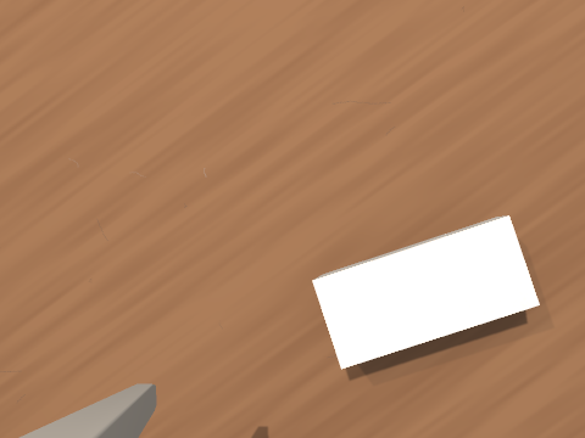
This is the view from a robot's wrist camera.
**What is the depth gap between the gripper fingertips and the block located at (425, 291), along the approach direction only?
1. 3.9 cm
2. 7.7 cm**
2. 7.7 cm

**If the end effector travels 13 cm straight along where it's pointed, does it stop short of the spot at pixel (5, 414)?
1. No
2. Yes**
1. No

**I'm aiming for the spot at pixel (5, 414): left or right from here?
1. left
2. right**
1. left

